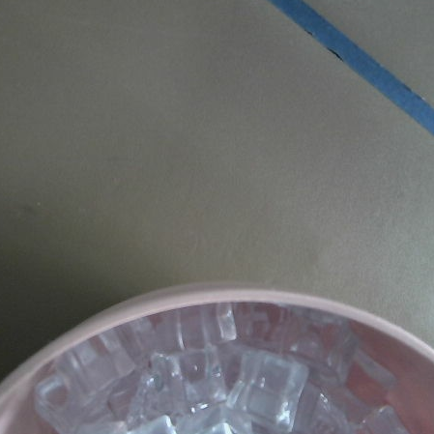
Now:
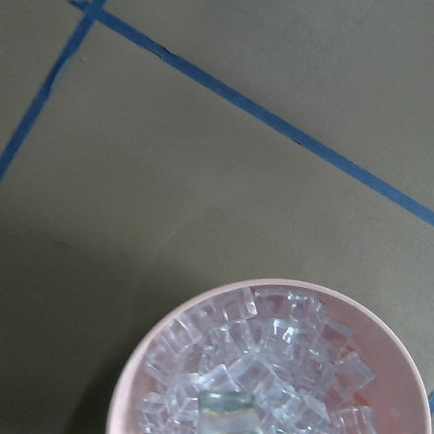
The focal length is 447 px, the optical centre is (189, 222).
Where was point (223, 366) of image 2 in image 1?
[168, 421]
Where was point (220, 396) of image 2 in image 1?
out of view
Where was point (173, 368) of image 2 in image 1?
[82, 415]
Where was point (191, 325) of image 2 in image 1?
[120, 346]
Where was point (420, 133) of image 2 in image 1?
out of view
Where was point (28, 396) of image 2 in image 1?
out of view
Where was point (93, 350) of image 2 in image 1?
out of view
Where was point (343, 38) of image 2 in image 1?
out of view
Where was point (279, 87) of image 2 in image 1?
out of view
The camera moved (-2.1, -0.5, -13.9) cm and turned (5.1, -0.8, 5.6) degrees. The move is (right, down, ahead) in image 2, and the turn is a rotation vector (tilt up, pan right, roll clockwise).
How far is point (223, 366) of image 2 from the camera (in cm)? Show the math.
In image 1: (168, 421)
Lens distortion: small
With the camera's turn undone = (168, 421) rotated by (-5.1, 0.8, -5.6) degrees = (196, 472)
Disparity in y = 472 - 366 = 106 px
Pixels from centre = 472 - 222 = 250 px
Depth = (focal length × move down - pixels from centre × move ahead) / disparity = (447 × (-0.5) - 250 × (-13.9)) / 106 = (-223.5 - (-3475)) / 106 = 3251.5 / 106 = 30.7 cm
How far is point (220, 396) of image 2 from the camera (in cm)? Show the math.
In image 1: out of view, so can't triangulate
Estimated depth ≈ 19.2 cm
